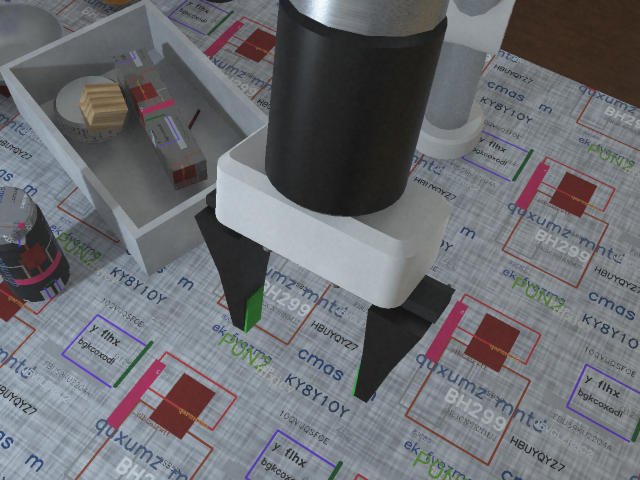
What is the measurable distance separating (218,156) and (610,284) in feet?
1.538

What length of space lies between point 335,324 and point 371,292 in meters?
0.477

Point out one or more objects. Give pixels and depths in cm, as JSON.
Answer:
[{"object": "block", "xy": [103, 107], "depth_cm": 80.5}]

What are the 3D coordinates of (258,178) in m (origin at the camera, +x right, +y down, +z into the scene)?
(-0.024, -0.024, 0.287)

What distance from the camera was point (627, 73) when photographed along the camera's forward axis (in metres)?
1.868

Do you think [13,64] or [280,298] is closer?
[280,298]

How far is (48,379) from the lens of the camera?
2.343 ft

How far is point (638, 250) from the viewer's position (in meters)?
0.814

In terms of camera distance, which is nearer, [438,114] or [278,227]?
[278,227]

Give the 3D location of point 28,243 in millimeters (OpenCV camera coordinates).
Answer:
(-272, 3, 676)

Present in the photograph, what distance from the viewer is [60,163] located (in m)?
0.853

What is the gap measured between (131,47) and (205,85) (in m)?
0.130

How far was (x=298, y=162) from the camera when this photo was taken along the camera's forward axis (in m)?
0.259

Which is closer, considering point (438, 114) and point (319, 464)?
point (319, 464)

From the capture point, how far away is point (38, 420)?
69.2 cm

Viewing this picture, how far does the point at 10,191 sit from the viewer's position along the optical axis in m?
0.680

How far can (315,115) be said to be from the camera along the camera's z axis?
243 mm

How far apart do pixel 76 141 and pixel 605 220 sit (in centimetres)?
63.1
